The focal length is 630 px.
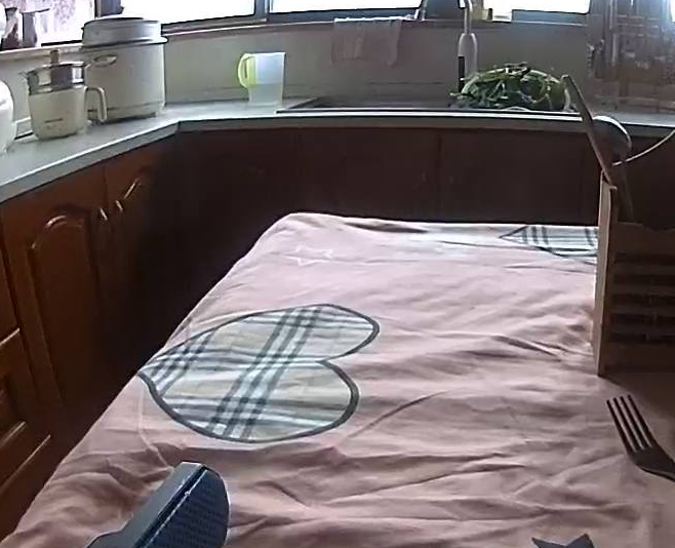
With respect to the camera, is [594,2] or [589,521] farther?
[594,2]

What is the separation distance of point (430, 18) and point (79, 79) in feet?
3.59

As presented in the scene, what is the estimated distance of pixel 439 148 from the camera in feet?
4.99

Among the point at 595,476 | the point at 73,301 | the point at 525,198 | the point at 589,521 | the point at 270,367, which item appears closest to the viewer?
the point at 589,521

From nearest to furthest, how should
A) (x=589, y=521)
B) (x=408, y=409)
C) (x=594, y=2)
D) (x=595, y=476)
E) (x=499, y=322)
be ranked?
(x=589, y=521) → (x=595, y=476) → (x=408, y=409) → (x=499, y=322) → (x=594, y=2)

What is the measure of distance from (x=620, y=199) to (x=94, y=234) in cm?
120.7

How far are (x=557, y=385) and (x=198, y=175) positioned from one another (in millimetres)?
1423

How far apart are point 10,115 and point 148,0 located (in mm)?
1332

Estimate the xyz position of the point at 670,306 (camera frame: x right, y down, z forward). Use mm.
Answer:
(233, 23, 403)

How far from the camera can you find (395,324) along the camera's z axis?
1.731 feet

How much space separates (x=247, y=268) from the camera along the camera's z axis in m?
0.67

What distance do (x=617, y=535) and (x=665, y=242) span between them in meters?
0.21

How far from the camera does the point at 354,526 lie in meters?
0.30

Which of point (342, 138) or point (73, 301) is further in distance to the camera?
point (342, 138)

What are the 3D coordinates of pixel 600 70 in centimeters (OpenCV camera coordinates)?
(75.2, -61.1, 168.3)

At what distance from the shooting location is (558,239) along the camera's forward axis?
28.09 inches

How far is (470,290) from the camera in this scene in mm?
583

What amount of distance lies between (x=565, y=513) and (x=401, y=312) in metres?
0.27

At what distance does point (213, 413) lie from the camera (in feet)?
1.34

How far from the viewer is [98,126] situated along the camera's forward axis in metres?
1.65

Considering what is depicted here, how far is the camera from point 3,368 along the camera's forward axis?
1059 millimetres

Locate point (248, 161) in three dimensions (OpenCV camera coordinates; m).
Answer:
(-0.239, -0.291, 1.643)

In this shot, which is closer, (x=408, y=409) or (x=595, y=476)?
(x=595, y=476)
